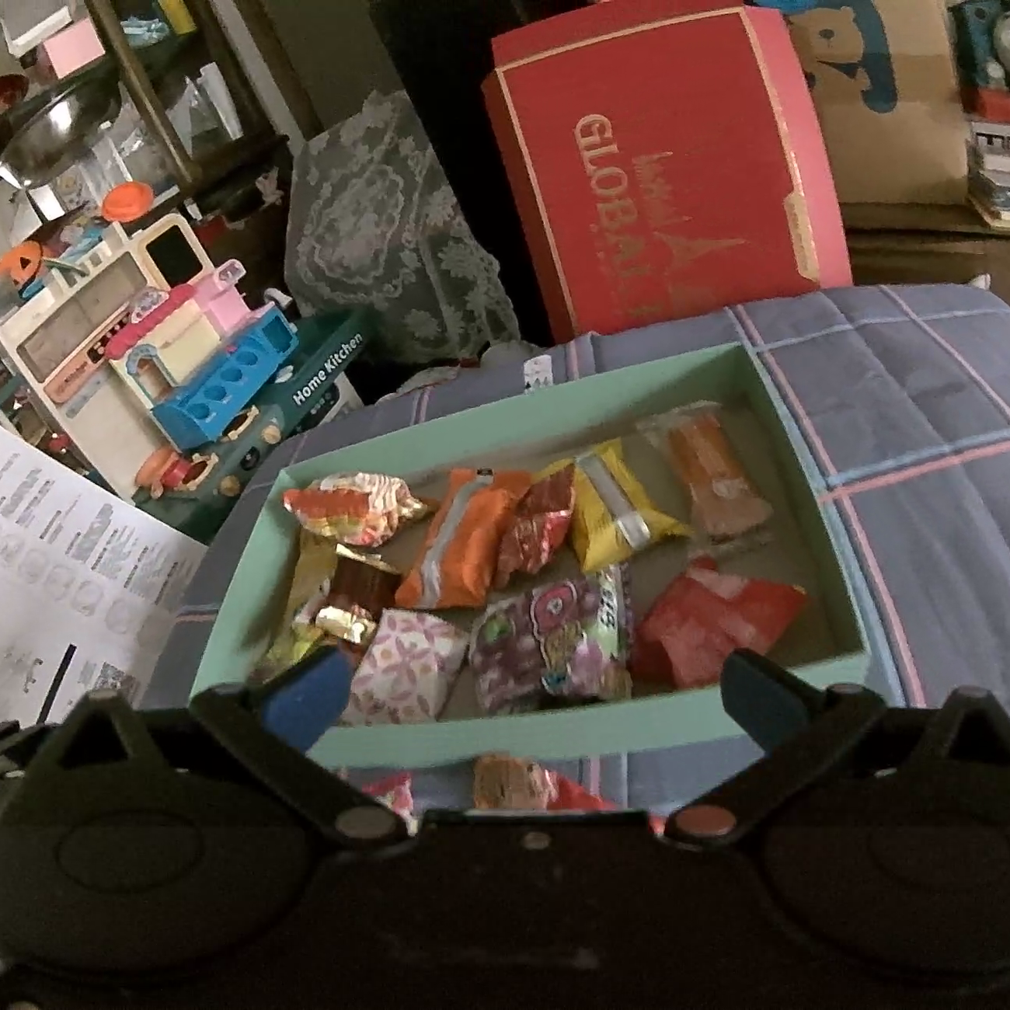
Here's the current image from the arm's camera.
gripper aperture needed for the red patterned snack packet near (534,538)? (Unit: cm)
3.6
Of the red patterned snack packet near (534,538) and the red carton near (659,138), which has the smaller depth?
red patterned snack packet
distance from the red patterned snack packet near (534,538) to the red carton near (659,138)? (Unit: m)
0.438
